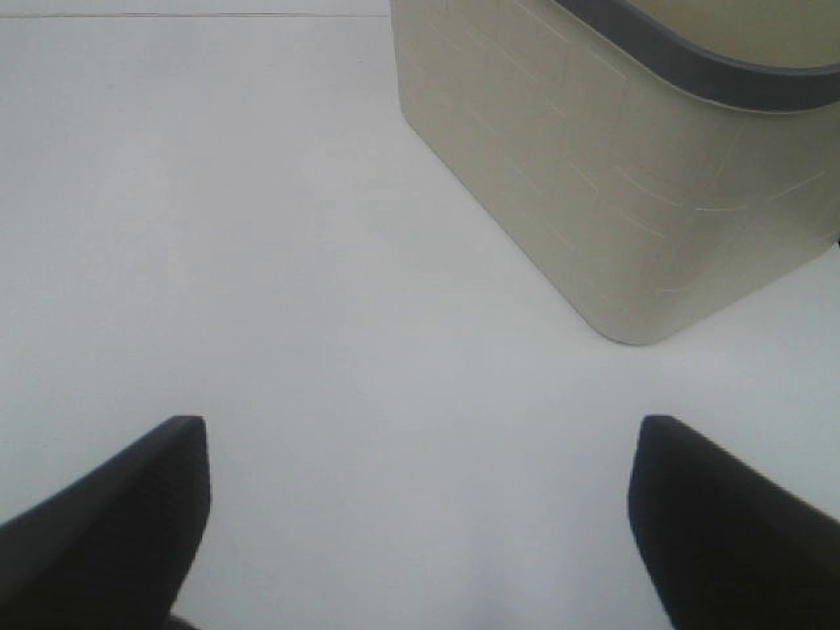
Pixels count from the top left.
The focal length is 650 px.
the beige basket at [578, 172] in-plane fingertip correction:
Right: 9.2 centimeters and up: 0.5 centimeters.
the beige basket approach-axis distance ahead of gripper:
25.8 centimeters.
